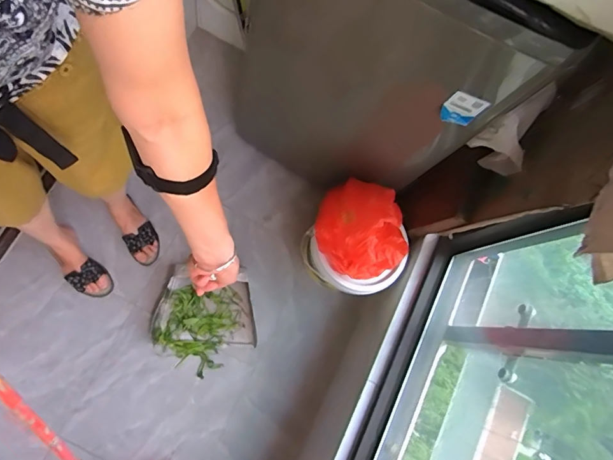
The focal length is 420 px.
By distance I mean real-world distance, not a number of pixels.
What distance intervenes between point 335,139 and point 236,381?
31.98 inches

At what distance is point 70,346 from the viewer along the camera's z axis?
1142mm

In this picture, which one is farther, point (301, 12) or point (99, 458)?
point (301, 12)

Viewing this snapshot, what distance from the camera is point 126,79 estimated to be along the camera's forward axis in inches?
12.60

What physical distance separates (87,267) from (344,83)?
3.187 ft

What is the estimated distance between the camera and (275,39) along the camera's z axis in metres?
1.402

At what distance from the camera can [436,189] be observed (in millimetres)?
1132

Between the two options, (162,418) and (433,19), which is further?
(162,418)

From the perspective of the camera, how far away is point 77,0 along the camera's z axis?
24.9 centimetres

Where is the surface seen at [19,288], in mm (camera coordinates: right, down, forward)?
(-833, 171, 1139)

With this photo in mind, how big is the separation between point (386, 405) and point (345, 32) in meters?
1.096

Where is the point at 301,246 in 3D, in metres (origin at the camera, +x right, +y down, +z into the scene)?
(-0.019, 0.050, 1.284)

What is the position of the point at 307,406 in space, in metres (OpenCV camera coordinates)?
(0.001, 0.515, 1.221)

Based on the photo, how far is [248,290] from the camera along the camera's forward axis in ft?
4.145

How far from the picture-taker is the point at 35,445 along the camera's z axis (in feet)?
3.460

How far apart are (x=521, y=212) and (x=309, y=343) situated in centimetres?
71.7

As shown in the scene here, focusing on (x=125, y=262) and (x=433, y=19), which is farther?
(x=125, y=262)

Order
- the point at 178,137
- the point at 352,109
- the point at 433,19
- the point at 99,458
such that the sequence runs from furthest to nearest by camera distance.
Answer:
the point at 352,109 > the point at 99,458 > the point at 433,19 > the point at 178,137

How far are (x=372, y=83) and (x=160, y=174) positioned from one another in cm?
104.3

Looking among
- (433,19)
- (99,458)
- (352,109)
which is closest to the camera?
(433,19)

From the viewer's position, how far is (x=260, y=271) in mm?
1322

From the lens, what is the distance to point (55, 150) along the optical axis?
57.1cm

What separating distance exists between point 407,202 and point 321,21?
65.0 cm
